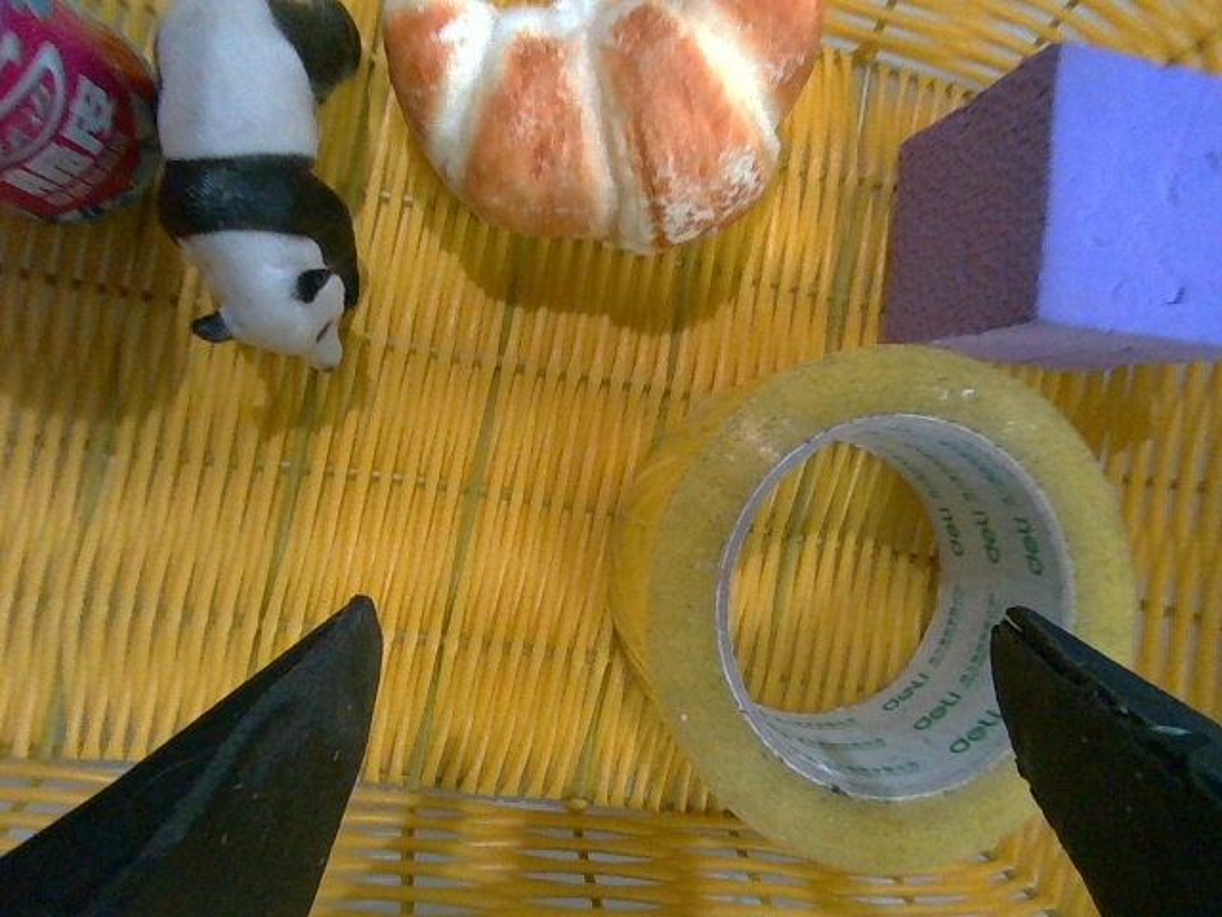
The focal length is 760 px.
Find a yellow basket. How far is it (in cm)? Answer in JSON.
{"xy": [205, 497], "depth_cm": 18.7}
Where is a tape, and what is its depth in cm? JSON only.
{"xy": [898, 782], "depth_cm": 16.2}
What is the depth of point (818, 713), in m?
0.205
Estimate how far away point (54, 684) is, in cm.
17.9
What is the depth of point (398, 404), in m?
0.194
